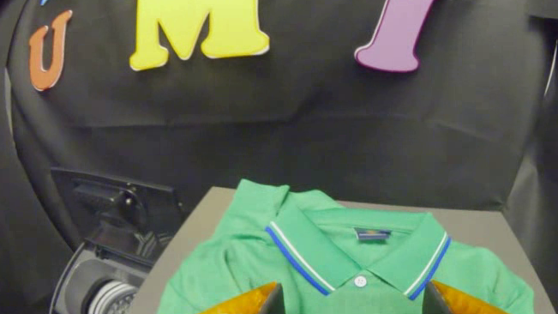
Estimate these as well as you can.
Query: camera to the grey worktop at (x=489, y=232) distance pls
Answer in a sentence.
Result: The distance between the lens and the grey worktop at (x=489, y=232) is 8.5 inches.
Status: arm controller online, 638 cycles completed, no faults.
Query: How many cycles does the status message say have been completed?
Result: The status message says 638 cycles have been completed.
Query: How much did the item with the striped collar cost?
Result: I can't tell its price from the photo.
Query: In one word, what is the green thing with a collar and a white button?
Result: Shirt
Query: Could you tell me how far apart the surface at (x=425, y=96) and the grey worktop at (x=489, y=232) really are? Answer in a sentence.
Result: The segment joining the surface at (x=425, y=96) and the grey worktop at (x=489, y=232) has a length of 15.7 inches.
Query: How far is the surface at (x=365, y=27) from where the picture was taken? Tell me briefly.
Result: The depth of the surface at (x=365, y=27) is 18.9 inches.
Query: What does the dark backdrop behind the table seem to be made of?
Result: Black fabric or plastic sheeting
